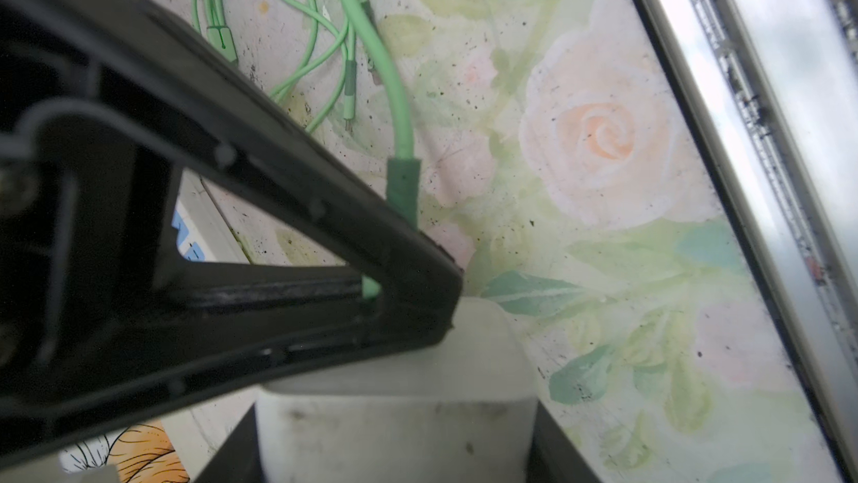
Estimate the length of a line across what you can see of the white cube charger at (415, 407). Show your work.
Actual size ≈ 5.4 cm
Edges: (256, 407), (535, 407)
Size in the image = 535 − 256 = 279 px
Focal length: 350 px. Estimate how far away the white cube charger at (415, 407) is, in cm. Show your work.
Distance from the camera = focal length × actual size ÷ size in the image = 350 × 5.4 ÷ 279 = 6.8 cm
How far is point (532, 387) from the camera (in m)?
0.07
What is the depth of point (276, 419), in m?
0.07
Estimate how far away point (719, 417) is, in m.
0.17
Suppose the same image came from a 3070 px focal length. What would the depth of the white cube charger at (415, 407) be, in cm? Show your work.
Distance from the camera = focal length × actual size ÷ size in the image = 3070 × 5.4 ÷ 279 = 59.4 cm
